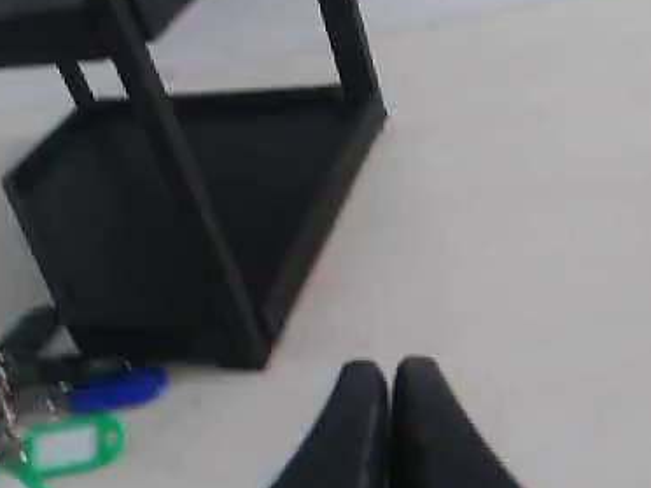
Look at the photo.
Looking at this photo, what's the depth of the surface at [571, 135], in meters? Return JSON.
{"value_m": 0.513}
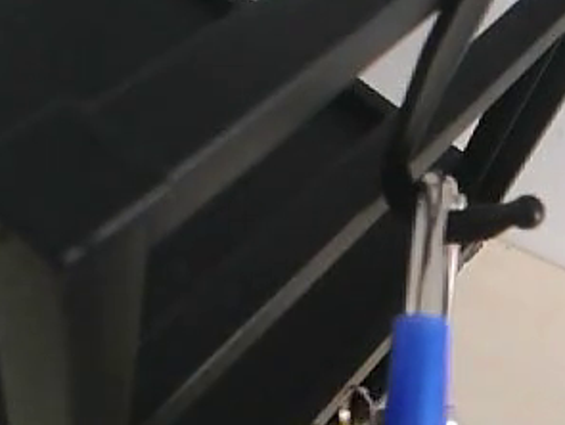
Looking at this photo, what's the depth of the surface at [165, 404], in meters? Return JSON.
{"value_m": 0.136}
